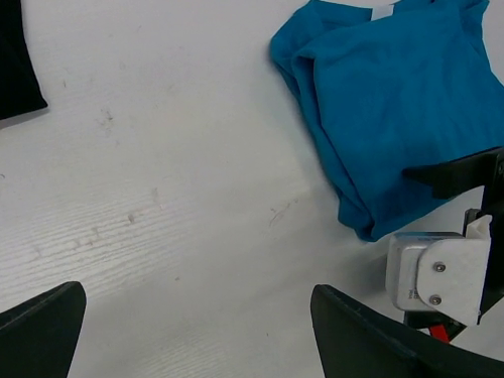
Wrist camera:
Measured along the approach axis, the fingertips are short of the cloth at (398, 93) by 256 mm.
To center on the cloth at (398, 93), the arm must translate right.
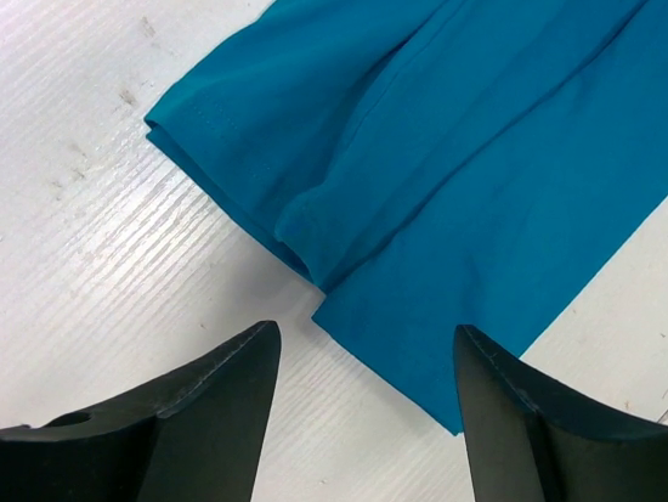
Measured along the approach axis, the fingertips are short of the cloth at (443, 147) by 112 mm.
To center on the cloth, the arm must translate right.
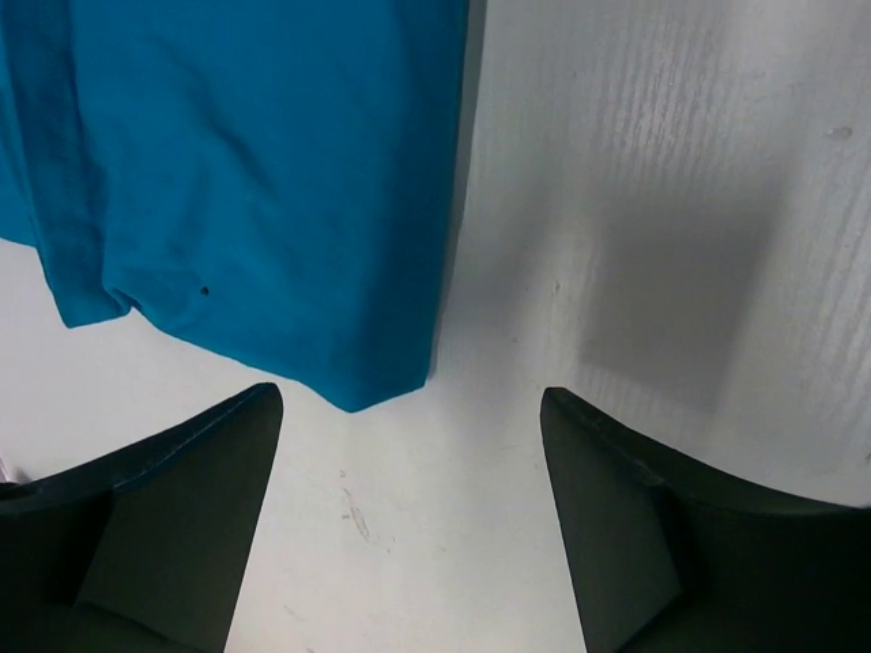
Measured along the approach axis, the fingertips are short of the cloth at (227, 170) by 71 mm.
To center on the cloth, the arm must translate left.
